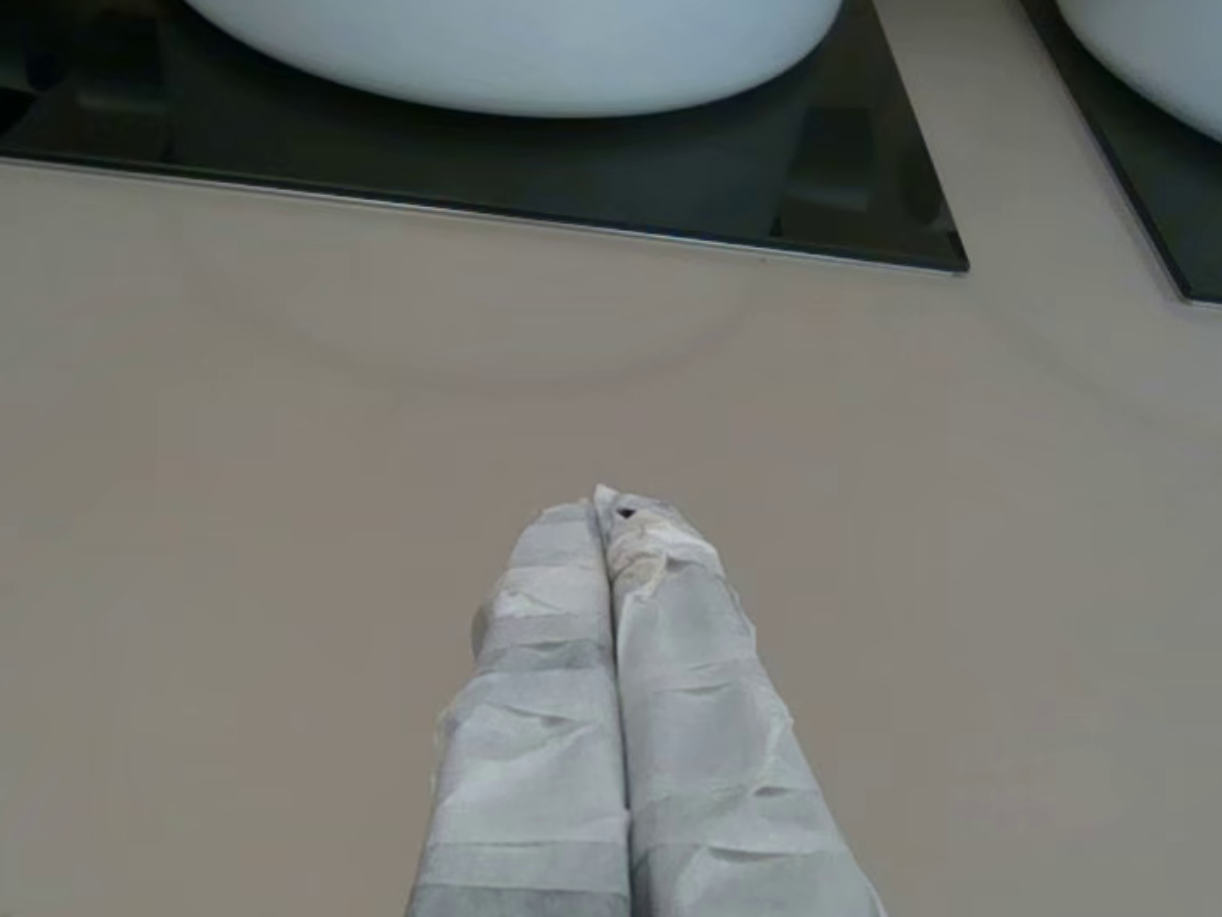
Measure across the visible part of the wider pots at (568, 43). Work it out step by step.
Physical size: about 24.3 cm
Endpoints: (244, 43), (818, 43)
Size in the image = 818 - 244 = 574 px
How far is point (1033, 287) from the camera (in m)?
0.409
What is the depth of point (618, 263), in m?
0.399
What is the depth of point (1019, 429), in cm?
35.9
